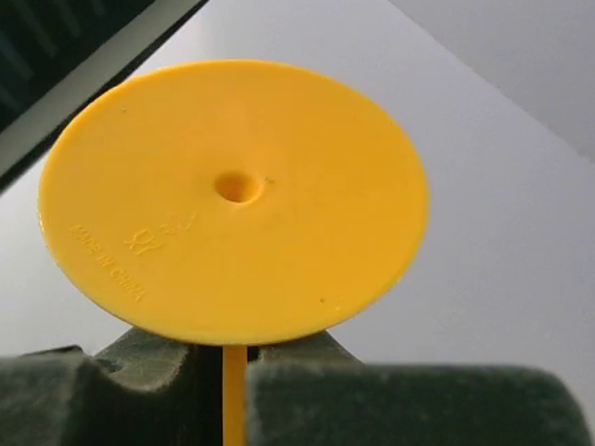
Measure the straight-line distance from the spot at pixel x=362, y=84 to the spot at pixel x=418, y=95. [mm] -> 84 millimeters.
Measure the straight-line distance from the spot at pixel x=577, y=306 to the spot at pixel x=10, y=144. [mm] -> 2559 millimeters.
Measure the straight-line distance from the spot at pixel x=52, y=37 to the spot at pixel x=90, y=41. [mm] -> 267 millimeters.
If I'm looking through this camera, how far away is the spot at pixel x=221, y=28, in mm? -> 791 millimeters.
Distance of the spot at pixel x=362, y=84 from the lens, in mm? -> 787 millimeters.
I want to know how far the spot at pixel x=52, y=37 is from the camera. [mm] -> 2351 millimeters.
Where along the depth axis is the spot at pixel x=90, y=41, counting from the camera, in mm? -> 2599 millimeters.
